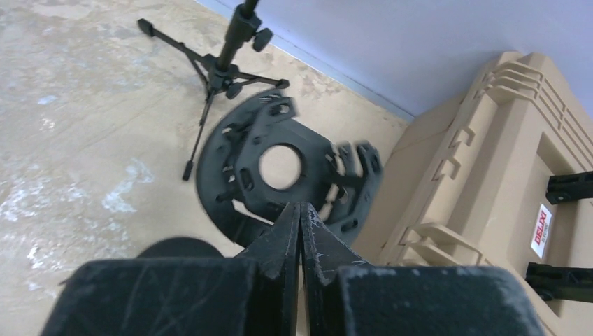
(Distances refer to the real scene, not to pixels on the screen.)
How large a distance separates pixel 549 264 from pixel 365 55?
35.2 centimetres

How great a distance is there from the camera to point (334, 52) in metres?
0.475

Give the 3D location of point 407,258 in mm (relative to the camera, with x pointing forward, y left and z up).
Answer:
(229, -80, -65)

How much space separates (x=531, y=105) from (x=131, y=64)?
1.466 feet

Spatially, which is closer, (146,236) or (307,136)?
(307,136)

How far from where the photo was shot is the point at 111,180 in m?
0.315

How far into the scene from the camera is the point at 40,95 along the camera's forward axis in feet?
0.992

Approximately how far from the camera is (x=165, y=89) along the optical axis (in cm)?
36.2

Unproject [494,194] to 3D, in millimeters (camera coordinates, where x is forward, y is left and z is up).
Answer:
(255, -163, -19)

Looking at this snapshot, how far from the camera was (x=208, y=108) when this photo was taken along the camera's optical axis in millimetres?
344

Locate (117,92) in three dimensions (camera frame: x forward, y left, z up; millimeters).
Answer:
(337, 206, 89)

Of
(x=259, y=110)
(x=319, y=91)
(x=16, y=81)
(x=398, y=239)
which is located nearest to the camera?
(x=259, y=110)

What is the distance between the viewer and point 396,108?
1.789 ft

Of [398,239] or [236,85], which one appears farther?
[236,85]

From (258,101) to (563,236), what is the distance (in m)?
0.338

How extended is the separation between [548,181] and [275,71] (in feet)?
1.207

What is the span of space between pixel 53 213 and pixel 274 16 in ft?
1.196

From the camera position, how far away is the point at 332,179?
0.192m

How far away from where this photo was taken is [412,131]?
19.56 inches

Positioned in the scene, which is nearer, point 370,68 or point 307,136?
point 307,136

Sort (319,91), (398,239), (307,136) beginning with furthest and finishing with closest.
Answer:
(319,91) → (398,239) → (307,136)

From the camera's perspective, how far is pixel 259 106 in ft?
0.528

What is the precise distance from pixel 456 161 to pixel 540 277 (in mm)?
124
